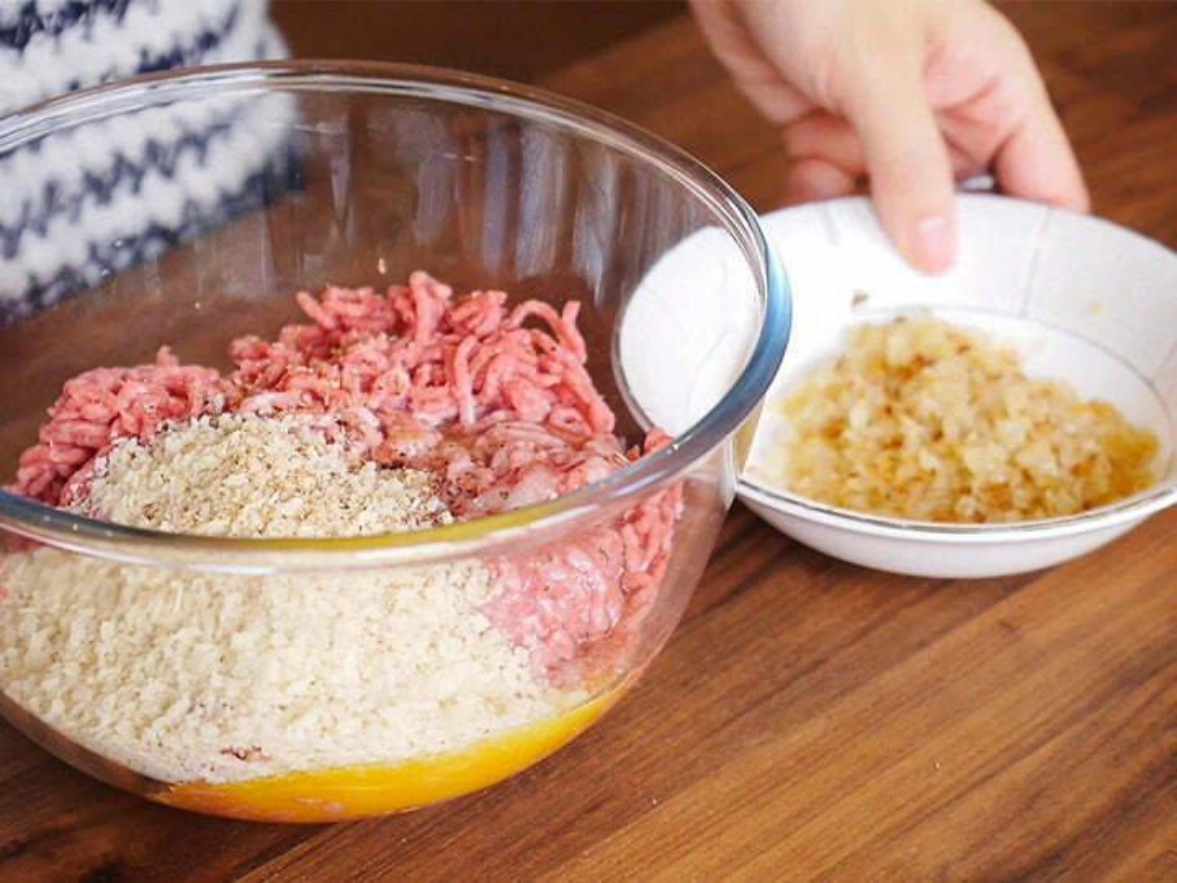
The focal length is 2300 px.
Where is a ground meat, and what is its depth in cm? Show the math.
Location: (417, 419)
Endpoints: (74, 380), (677, 497)
Size in the image = √((677 − 74)² + (497 − 380)²) = 614 px
Real size ≈ 15.5 cm
Distance from the camera = focal length × real size / size in the image = 2300 × 15.5 / 614 = 58.1 cm
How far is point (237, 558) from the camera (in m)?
0.460
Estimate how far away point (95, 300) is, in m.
0.628
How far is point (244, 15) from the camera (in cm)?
75.6
